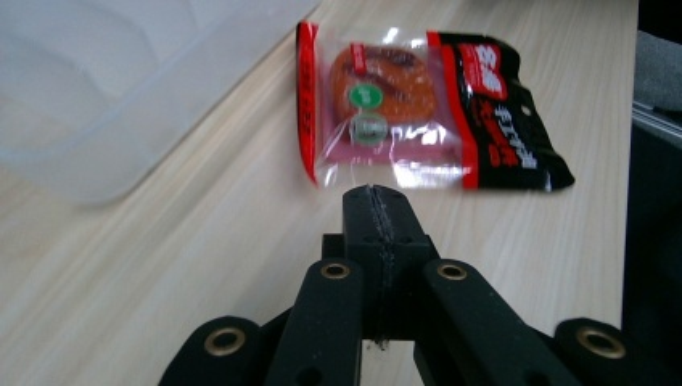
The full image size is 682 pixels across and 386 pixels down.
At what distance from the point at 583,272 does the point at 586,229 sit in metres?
0.03

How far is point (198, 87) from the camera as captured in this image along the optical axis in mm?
167

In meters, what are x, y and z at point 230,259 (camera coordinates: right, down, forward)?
(-0.049, 0.029, 0.154)

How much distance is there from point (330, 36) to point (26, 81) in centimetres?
17.8

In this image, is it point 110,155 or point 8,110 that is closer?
point 110,155

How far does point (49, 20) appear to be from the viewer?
0.710ft

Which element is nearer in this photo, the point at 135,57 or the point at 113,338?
the point at 113,338

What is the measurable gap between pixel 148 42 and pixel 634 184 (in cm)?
36.8

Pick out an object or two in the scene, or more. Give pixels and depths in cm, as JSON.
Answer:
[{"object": "packet", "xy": [419, 113], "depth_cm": 17.9}]

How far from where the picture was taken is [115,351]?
0.13 metres

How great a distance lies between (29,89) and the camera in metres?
0.19

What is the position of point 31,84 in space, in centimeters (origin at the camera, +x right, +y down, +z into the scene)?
(-17.0, -6.0, 19.1)

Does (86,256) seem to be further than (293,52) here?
No

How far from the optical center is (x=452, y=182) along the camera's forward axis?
0.18 meters

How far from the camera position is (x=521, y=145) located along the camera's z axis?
191 mm

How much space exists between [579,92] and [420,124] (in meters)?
0.13

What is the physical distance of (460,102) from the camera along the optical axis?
0.629 ft

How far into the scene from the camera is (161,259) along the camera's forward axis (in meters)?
0.15
